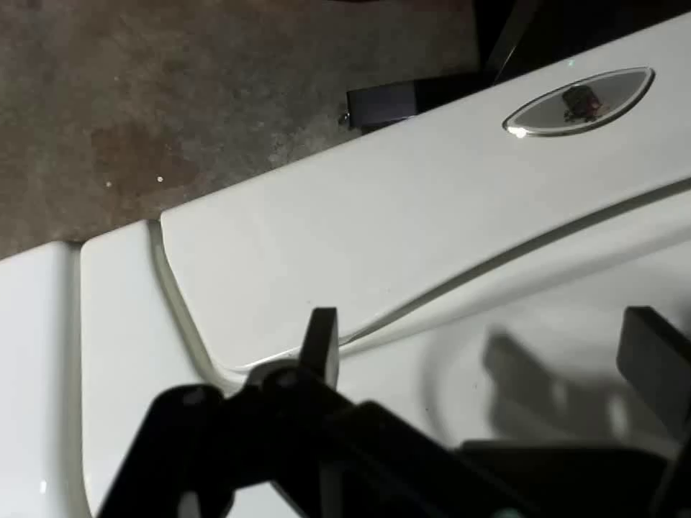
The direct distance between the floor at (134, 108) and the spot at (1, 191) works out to 359 mm.
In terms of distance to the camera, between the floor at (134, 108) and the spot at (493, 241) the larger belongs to the floor at (134, 108).
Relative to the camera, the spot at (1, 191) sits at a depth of 1236 mm.
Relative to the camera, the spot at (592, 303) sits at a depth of 264 mm.
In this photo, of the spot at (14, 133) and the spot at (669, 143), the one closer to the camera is the spot at (669, 143).
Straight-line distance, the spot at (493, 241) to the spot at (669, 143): 111 mm.
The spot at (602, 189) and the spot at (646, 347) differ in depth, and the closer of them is the spot at (646, 347).
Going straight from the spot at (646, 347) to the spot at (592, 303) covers 132 mm.
